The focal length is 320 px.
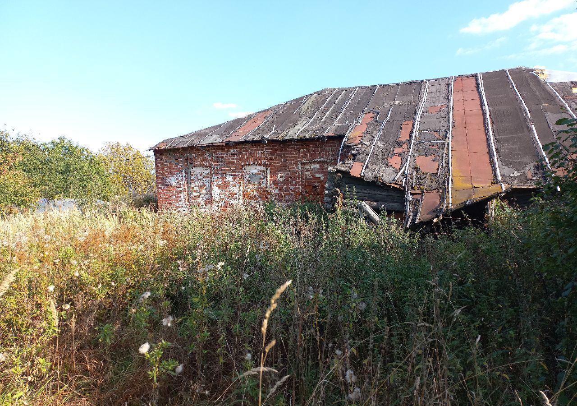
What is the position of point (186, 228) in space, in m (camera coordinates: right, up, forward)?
(-1.73, -0.42, 5.41)

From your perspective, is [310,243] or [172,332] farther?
[310,243]

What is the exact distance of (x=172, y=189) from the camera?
45.4 feet

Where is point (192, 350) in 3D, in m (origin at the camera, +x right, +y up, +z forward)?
(-0.68, -1.04, 2.25)

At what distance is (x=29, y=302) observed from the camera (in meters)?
2.70

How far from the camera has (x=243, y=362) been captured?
2105 mm

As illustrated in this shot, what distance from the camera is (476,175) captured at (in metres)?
6.73

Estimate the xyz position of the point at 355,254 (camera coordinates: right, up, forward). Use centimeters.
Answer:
(83, -63, 395)

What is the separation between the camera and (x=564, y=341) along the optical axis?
6.84ft

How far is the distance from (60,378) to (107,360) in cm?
32

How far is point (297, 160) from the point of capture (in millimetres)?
11625

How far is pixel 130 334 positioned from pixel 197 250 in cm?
112

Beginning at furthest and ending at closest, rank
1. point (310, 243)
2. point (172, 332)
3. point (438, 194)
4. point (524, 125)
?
point (524, 125) > point (438, 194) > point (310, 243) > point (172, 332)

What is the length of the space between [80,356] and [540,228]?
4131mm

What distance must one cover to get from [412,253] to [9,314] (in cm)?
412

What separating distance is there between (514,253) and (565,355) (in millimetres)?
1110

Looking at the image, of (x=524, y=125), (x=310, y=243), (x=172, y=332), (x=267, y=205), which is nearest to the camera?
(x=172, y=332)

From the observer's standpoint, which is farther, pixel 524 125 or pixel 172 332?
pixel 524 125

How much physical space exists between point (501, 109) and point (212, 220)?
843cm

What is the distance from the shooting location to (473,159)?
721 cm

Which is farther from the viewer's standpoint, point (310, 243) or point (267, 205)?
point (267, 205)

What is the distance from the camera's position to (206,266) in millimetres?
3098

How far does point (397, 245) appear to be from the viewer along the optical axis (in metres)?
4.30
